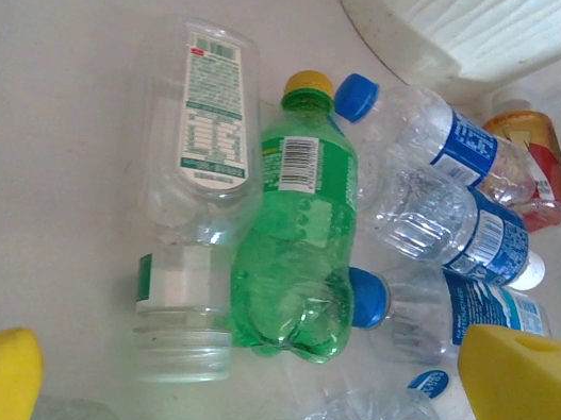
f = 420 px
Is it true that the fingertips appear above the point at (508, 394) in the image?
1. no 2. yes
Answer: 2. yes
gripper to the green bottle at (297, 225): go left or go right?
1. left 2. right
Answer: 2. right
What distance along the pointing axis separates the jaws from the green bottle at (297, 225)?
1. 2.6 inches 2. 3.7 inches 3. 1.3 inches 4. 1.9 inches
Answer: 2. 3.7 inches
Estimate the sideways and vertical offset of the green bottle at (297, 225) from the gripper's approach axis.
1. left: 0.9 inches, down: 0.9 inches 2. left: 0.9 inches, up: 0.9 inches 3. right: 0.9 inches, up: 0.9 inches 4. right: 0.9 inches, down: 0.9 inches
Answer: 4. right: 0.9 inches, down: 0.9 inches
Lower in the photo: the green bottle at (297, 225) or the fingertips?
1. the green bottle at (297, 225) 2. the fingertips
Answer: 2. the fingertips
